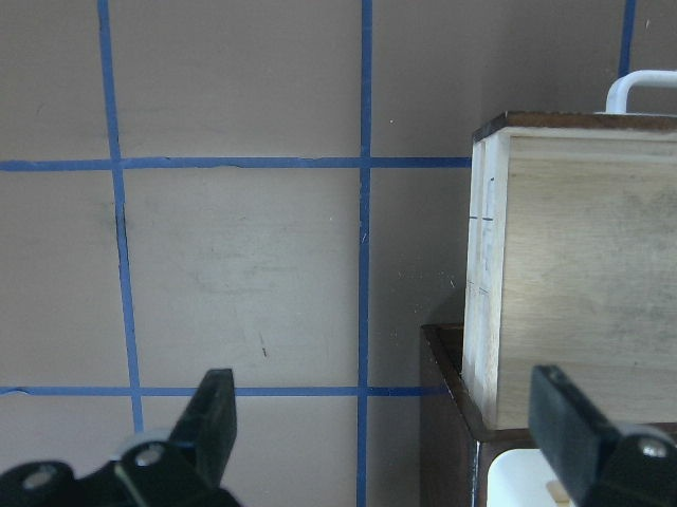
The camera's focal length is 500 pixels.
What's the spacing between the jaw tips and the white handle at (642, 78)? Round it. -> 29 centimeters
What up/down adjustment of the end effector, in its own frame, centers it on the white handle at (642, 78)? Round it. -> 12 centimeters up
